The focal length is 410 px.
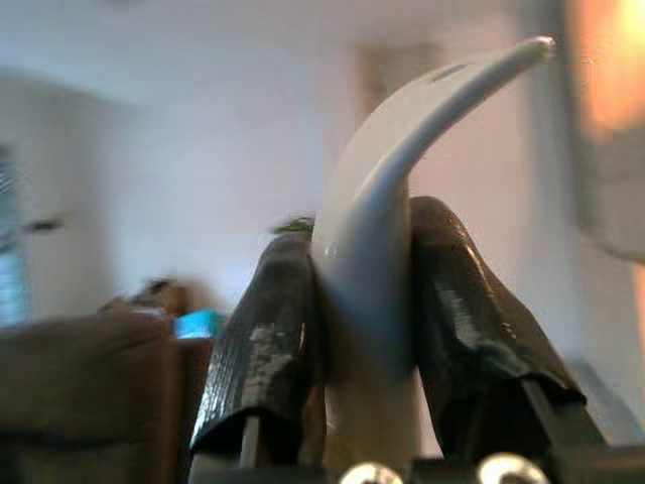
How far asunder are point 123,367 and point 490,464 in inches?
34.19

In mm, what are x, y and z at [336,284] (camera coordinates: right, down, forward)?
(3, 8, 70)

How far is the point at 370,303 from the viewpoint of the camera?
7.1 centimetres

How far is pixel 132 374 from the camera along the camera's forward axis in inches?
31.95

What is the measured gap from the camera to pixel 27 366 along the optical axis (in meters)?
0.824

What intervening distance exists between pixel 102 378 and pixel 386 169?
898 millimetres

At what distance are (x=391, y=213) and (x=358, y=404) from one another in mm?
39

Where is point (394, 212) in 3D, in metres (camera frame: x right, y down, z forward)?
(0.012, -0.005, 0.067)

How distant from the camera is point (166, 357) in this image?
872mm

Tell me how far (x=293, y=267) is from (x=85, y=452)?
94.0 cm

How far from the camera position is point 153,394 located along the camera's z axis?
84.0 centimetres

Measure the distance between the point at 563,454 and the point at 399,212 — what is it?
0.148ft

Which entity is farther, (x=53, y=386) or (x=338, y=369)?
(x=53, y=386)

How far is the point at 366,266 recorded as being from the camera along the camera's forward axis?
6.8cm

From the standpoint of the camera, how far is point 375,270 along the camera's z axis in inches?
2.71

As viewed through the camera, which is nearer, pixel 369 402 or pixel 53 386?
pixel 369 402

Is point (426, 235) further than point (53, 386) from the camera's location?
No

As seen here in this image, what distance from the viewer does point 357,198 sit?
0.218 ft

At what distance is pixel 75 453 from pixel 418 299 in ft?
3.144

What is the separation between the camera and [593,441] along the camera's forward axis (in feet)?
0.214

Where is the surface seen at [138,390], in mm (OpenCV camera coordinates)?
(-363, 300, 815)
